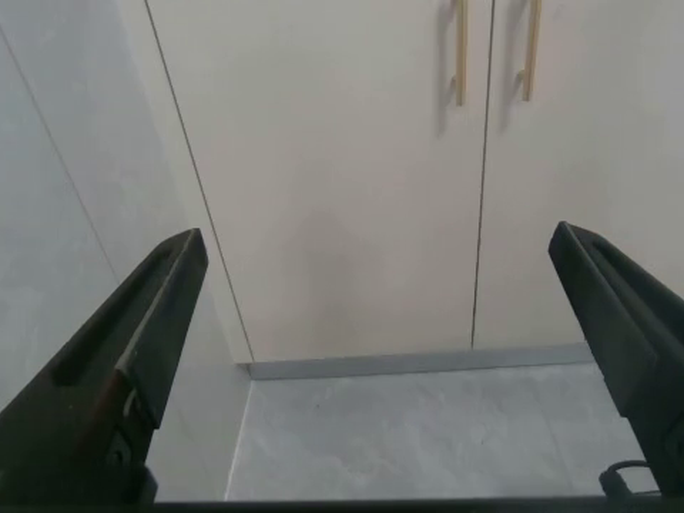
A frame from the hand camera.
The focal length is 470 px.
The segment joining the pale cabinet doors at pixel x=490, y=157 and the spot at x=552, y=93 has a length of 10.6 cm.
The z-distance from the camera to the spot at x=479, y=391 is 87.3 cm.
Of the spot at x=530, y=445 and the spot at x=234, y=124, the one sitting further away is the spot at x=530, y=445.
